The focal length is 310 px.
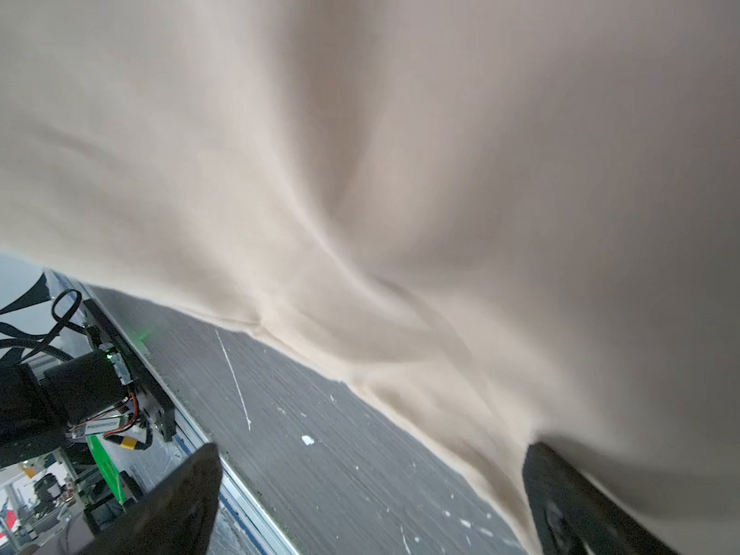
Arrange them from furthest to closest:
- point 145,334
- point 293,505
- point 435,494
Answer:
point 145,334
point 293,505
point 435,494

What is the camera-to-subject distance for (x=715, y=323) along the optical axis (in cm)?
6.6

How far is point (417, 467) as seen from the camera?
0.458ft

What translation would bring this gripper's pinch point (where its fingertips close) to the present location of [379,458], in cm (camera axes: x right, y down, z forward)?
(0.3, 3.4, 6.0)

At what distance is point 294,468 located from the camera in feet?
0.694

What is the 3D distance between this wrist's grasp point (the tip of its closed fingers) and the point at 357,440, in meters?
0.073

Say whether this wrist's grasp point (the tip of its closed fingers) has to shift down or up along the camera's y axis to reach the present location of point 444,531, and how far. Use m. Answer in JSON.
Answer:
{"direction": "down", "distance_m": 0.058}

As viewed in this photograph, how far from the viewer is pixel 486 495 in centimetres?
11.4

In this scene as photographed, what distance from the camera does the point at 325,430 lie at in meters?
0.176

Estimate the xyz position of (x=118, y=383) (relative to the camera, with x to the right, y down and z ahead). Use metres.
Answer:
(-0.280, 0.111, 0.357)

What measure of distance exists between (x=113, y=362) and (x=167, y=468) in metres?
0.151

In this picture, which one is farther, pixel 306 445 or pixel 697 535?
pixel 306 445

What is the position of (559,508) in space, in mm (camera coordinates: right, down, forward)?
(48, 54, 76)

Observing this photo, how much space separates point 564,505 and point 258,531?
314mm

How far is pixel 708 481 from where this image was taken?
0.245 ft

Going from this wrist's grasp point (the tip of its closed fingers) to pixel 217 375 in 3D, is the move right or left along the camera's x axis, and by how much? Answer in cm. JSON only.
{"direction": "left", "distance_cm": 11.9}

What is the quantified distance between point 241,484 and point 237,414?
0.085 meters

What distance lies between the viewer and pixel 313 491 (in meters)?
0.205

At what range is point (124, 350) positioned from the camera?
0.365 meters

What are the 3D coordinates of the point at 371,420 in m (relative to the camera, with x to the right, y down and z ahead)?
(0.001, 0.064, 0.149)

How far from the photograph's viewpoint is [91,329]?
39.6 cm

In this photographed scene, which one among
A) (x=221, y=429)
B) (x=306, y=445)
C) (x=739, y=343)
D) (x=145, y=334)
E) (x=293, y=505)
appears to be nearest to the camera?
(x=739, y=343)

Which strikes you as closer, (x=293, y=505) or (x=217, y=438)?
(x=293, y=505)

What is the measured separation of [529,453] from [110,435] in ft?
1.363

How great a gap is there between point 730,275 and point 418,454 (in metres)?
0.118

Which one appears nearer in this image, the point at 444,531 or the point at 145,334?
the point at 444,531
